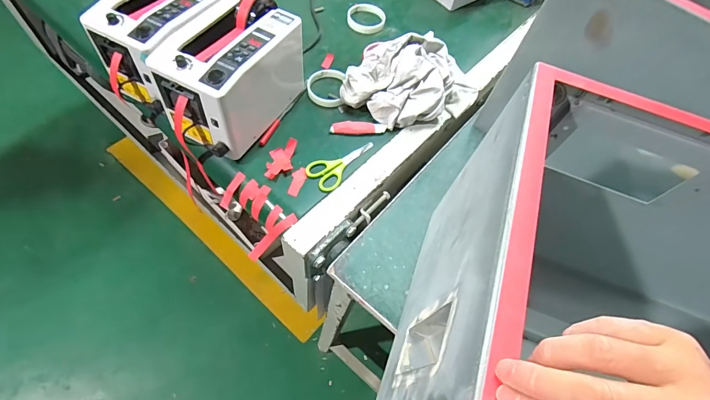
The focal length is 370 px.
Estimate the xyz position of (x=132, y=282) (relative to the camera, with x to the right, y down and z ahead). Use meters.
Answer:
(-0.742, 0.275, 1.237)

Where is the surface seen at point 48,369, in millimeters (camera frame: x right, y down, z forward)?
(-891, 493, 1078)

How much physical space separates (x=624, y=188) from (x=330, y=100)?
1.684 ft

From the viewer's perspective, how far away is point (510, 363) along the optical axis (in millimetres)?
193

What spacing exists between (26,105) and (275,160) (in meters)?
1.787

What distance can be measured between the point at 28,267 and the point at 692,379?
1.624m

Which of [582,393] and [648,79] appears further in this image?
[648,79]

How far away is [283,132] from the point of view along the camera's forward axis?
25.87 inches

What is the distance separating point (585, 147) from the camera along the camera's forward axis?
1.922 feet

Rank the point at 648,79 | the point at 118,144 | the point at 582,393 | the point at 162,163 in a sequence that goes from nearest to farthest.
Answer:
1. the point at 582,393
2. the point at 648,79
3. the point at 162,163
4. the point at 118,144

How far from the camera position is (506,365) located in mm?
194

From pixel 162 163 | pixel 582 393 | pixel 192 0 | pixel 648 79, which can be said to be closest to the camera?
pixel 582 393

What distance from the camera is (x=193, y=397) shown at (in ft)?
3.550

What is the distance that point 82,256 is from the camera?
4.134 feet

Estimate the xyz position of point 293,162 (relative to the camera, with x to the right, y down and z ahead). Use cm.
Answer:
(-10.3, -6.3, 62.2)

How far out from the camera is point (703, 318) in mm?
545

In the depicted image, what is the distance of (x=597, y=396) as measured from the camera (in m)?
0.157

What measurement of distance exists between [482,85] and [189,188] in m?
0.702

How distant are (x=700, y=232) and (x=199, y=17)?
72.3 cm

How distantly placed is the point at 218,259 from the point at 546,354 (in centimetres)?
124.7

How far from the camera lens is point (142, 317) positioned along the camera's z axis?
1.173 metres

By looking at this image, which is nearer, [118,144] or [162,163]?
[162,163]

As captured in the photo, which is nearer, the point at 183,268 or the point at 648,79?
the point at 648,79
